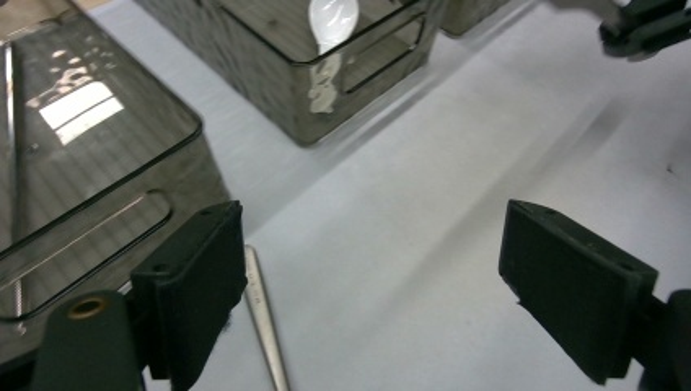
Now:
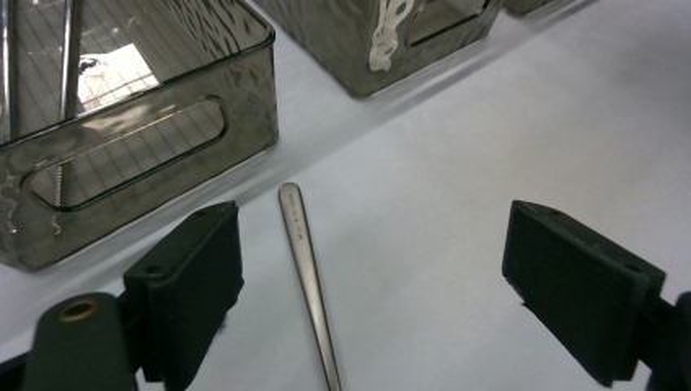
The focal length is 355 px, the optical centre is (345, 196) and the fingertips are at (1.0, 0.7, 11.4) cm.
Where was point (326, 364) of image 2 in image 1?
out of view
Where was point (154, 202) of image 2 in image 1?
[116, 284]
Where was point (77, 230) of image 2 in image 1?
[42, 323]
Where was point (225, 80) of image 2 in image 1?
[162, 174]
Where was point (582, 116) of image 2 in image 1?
[522, 135]
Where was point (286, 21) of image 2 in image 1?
[227, 75]
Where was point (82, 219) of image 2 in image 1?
[45, 316]
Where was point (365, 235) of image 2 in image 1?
[321, 288]
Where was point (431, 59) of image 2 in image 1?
[373, 95]
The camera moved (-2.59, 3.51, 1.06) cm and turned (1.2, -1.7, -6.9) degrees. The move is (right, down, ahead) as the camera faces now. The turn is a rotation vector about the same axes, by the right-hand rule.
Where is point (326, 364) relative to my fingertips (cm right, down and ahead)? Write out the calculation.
Same point in image 1: out of view, so can't triangulate
Estimated depth ~ 16.1 cm
Right of the camera = (x - centre x) * depth / focal length = (326 - 345) * 16.1 / 355 = -0.9 cm
Down from the camera = (y - centre y) * depth / focal length = (364 - 196) * 16.1 / 355 = 7.6 cm
Offset = (right, down, depth) - fingertips = (-0.9, 7.6, 16.1) - (1.0, 0.7, 11.4) = (-1.9, 6.9, 4.7) cm
If I closed now, would that point be between the fingertips? no
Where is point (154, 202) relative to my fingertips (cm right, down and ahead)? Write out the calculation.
Same point in image 1: (116, 284)
Lens distortion: small
With the camera's turn undone = (116, 284) rotated by (-1.2, 1.7, 6.9) degrees = (120, 263)
Disparity in y = 263 - 202 = 61 px
Pixels from centre = 263 - 196 = 67 px
Depth = (focal length * move down - pixels from centre * move ahead) / disparity = (355 * 3.51 - 67 * 1.06) / 61 = (1246.05 - 71.02) / 61 = 1175.03 / 61 = 19.3 cm
Right of the camera = (x - centre x) * depth / focal length = (154 - 345) * 19.3 / 355 = -10.4 cm
Down from the camera = (y - centre y) * depth / focal length = (202 - 196) * 19.3 / 355 = 0.3 cm
Offset = (right, down, depth) - fingertips = (-10.4, 0.3, 19.3) - (1.0, 0.7, 11.4) = (-11.4, -0.4, 7.9) cm
If I closed now, would that point be between the fingertips? no
